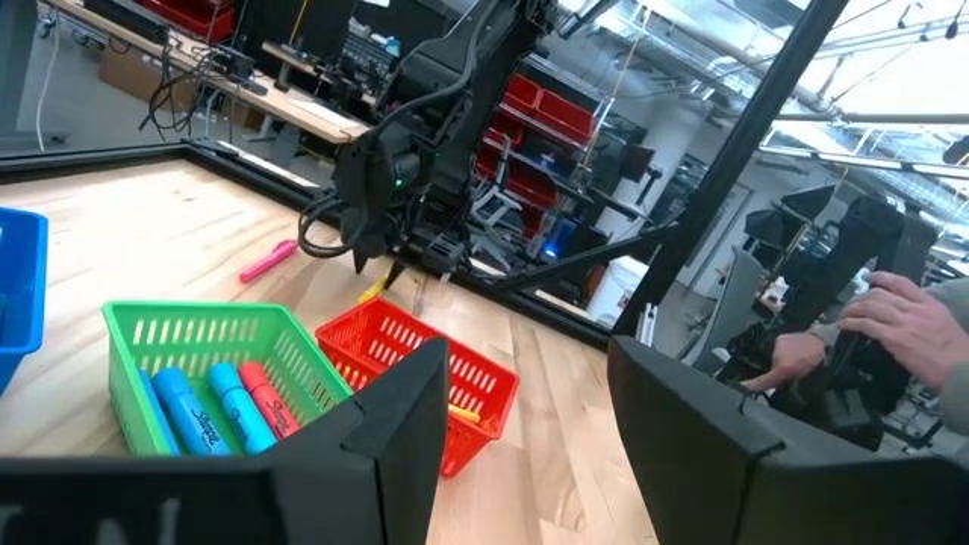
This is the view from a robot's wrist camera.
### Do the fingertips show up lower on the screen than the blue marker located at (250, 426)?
No.

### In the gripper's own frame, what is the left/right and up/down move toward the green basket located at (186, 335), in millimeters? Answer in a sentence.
In the tool frame, pointing the fingers straight at the green basket located at (186, 335) calls for a shift of 205mm left and 87mm down.

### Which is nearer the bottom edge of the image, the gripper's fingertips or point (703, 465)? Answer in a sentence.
Point (703, 465) is nearer the bottom of the image than the gripper's fingertips.

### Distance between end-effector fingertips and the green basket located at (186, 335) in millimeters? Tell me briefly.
About 290mm straight-line.

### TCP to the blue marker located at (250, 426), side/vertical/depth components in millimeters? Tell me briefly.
154mm left, 130mm down and 149mm forward in the hand's frame.

